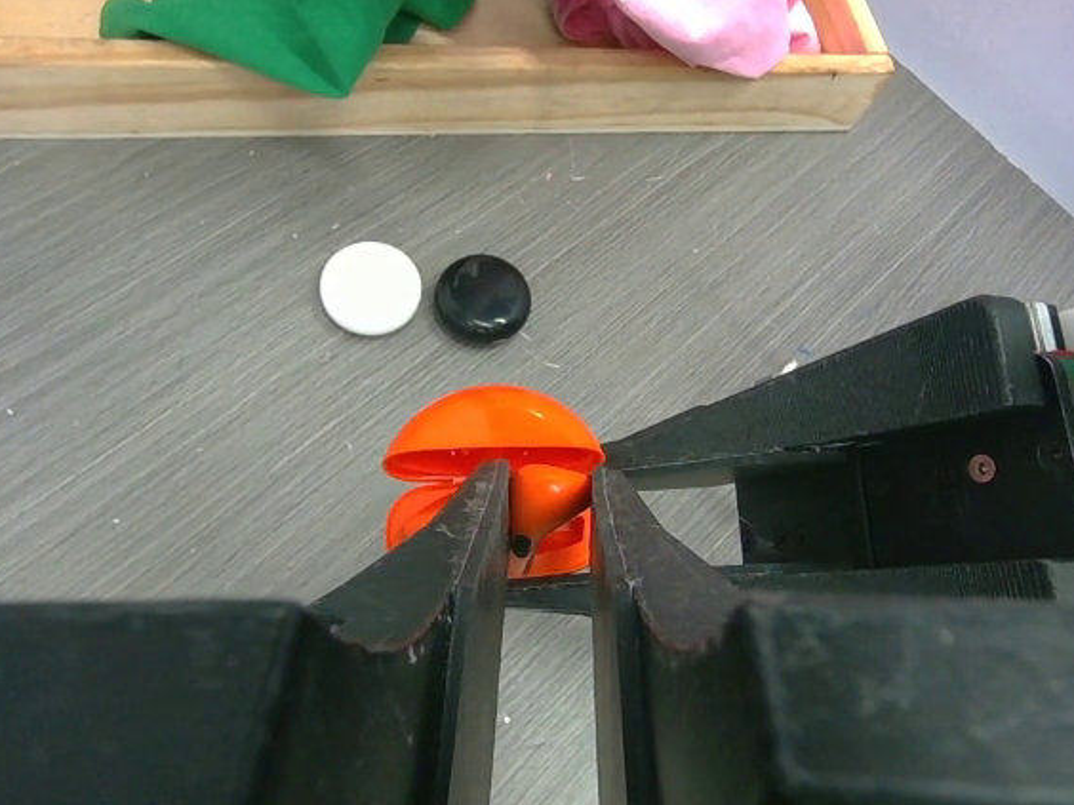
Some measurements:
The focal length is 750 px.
From this photo, how wide is the white puck? Spell it out. five centimetres
Which is nearest the camera out of the white puck and the orange charging case? the orange charging case
How far are the orange charging case at (522, 427) and the white puck at (370, 288) from each other? Spell it out. twenty-four centimetres
